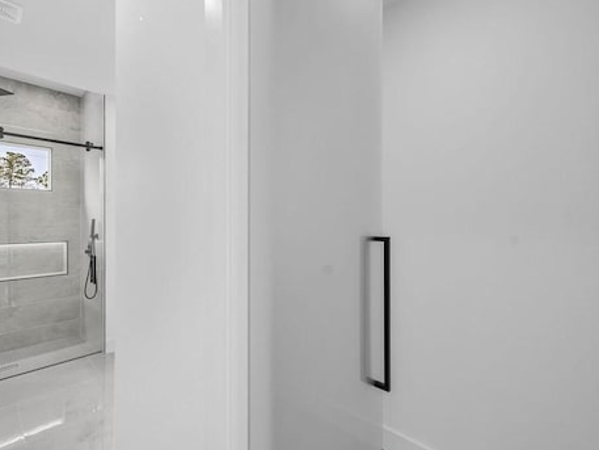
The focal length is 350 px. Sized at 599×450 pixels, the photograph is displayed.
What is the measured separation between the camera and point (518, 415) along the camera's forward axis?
981 millimetres

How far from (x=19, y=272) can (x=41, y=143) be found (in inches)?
45.9

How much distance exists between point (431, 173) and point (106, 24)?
2238 mm

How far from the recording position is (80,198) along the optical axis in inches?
129

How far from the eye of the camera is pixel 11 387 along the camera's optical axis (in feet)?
8.53

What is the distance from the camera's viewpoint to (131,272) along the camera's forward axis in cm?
113

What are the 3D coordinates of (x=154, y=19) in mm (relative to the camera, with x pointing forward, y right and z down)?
(1037, -454, -638)

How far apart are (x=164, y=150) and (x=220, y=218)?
36 centimetres

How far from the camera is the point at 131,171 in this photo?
1.15 metres

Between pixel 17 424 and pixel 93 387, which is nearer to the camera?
pixel 17 424

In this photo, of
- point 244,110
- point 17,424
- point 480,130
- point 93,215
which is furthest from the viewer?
point 93,215

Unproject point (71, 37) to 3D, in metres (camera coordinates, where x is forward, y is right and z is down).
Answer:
(2.19, -1.52, -1.25)

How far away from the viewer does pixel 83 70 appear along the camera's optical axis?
104 inches

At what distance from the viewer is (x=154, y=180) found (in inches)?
40.4

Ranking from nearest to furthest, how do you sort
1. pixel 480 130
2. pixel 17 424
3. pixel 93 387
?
pixel 480 130 < pixel 17 424 < pixel 93 387

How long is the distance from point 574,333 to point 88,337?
3767 mm

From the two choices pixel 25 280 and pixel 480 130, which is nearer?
pixel 480 130

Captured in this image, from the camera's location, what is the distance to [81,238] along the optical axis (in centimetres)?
331

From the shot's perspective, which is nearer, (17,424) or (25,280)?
(17,424)

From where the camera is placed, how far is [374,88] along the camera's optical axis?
89cm

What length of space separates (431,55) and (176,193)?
755mm

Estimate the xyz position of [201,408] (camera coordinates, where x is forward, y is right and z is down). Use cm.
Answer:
(83, -24, 44)

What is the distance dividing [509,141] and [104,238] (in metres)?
3.53
